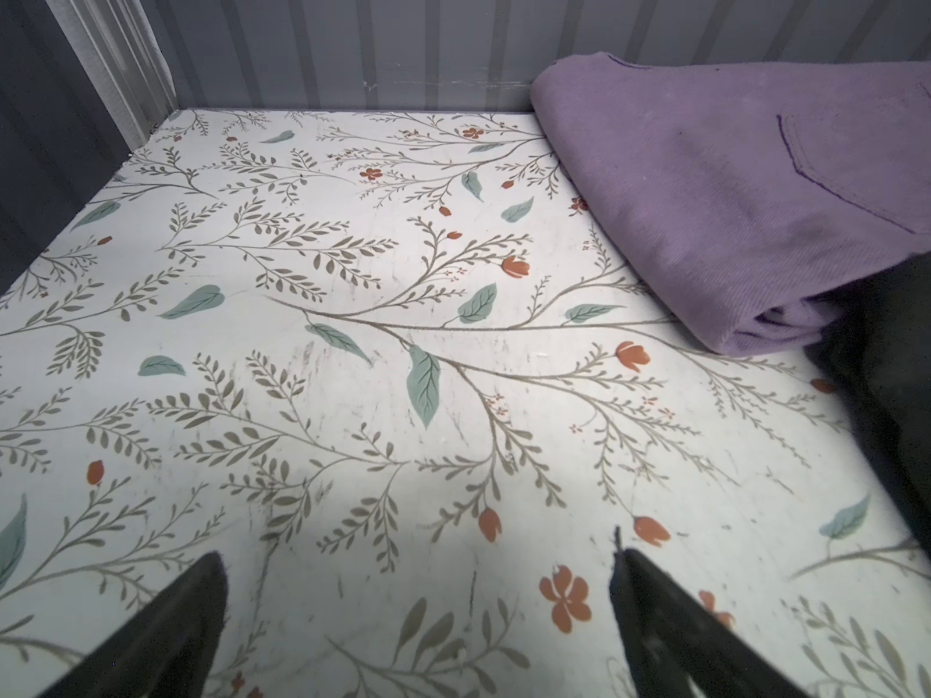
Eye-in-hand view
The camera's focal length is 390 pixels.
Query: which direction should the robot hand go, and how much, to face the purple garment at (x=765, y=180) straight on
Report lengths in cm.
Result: Right by 19.7 centimeters, up by 6.9 centimeters.
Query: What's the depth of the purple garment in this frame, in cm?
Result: 21.9 centimeters.
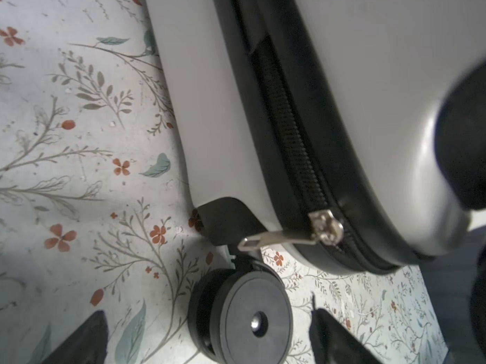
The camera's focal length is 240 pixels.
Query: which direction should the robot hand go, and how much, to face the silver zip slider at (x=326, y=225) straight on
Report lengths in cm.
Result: Right by 4.6 centimeters, up by 3.5 centimeters.
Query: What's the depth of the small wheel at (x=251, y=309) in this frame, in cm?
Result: 14.2 centimeters.
